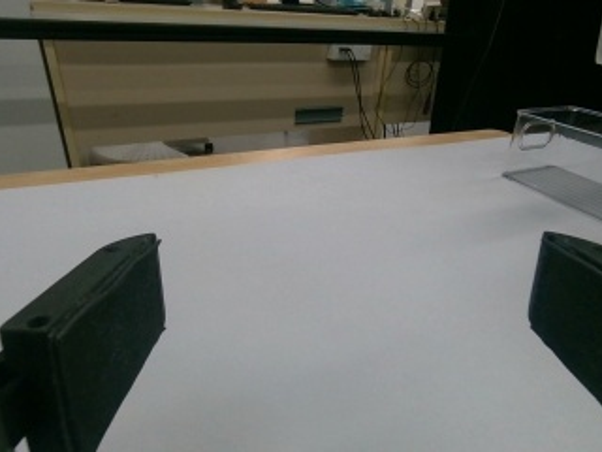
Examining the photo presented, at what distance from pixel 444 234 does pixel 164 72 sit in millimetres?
1232

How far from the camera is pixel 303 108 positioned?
5.154ft

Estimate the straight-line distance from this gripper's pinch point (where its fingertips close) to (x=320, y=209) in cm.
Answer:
24.9

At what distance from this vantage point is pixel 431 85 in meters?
1.76

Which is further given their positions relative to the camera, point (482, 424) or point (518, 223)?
point (518, 223)

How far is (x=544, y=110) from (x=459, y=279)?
0.894 feet

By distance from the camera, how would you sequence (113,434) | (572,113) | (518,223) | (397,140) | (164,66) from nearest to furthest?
(113,434) → (518,223) → (572,113) → (397,140) → (164,66)

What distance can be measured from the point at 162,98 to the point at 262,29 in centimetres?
46.4

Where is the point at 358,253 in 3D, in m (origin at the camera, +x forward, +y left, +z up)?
(0.300, -0.042, -0.020)

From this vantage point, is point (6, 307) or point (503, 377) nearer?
point (503, 377)

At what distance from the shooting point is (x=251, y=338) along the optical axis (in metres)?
0.22

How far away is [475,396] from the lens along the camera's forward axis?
0.19 metres

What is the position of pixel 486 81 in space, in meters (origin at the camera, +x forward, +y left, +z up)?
(1.443, -0.660, 0.513)

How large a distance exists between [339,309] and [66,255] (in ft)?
0.62

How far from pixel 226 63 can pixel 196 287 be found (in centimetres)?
127.7

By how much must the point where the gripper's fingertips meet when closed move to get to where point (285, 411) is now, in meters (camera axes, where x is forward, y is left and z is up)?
(0.068, 0.017, -0.076)

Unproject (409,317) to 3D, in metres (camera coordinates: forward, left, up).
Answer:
(0.240, -0.064, -0.054)

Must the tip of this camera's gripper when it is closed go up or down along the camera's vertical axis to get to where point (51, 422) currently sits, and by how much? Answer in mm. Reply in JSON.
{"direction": "down", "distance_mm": 23}

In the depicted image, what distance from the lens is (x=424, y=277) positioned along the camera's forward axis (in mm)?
277

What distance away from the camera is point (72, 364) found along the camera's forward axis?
6.1cm

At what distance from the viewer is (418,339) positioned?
22.5 cm

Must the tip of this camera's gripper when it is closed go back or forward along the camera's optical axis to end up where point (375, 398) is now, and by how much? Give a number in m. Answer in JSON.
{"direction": "forward", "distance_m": 0.076}

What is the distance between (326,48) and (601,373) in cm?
156.4

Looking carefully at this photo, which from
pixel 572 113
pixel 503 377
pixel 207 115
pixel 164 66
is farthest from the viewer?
pixel 207 115

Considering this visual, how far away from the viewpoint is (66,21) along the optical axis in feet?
2.93

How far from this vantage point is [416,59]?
1667 millimetres

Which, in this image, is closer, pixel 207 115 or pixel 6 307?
pixel 6 307
